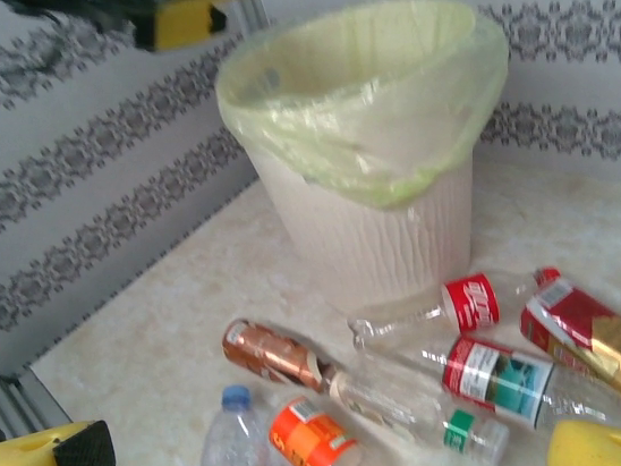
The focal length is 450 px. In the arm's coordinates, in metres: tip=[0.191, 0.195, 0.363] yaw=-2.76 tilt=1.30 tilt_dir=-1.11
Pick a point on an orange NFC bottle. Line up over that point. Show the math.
Orange NFC bottle: pixel (333, 462)
Where the gripper would land: below the picture
Offset right in the picture ≈ -0.075 m
Offset up in the picture ≈ 0.137 m
Picture right, in the arm's axes = (cos(yaw), sin(yaw)) = (cos(-2.76), sin(-2.76)) = (-0.928, -0.372)
Picture up, in the arm's axes = (-sin(yaw), cos(yaw)) = (0.372, -0.928)
Move = offset right · picture right + offset up · picture up = -0.075 · (-0.928, -0.372) + 0.137 · (0.372, -0.928) = (0.121, -0.099) m
New position = tip + move = (0.191, 0.195) + (0.121, -0.099) = (0.312, 0.096) m
Length of the move = √(0.121² + (-0.099)²) = 0.156 m
Lined up before the move (within 0.02 m)? 0.156 ≥ 0.02, so no
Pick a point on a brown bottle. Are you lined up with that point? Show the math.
Brown bottle: pixel (253, 346)
Where the gripper would land: below the picture
Offset right in the picture ≈ -0.167 m
Offset up in the picture ≈ 0.282 m
Picture right, in the arm's axes = (cos(yaw), sin(yaw)) = (cos(-2.76), sin(-2.76)) = (-0.928, -0.372)
Picture up, in the arm's axes = (-sin(yaw), cos(yaw)) = (0.372, -0.928)
Move = offset right · picture right + offset up · picture up = -0.167 · (-0.928, -0.372) + 0.282 · (0.372, -0.928) = (0.260, -0.200) m
New position = tip + move = (0.191, 0.195) + (0.260, -0.200) = (0.451, -0.005) m
Length of the move = √(0.260² + (-0.200)²) = 0.328 m
Lined up (within 0.02 m)? 0.328 ≥ 0.02, so no
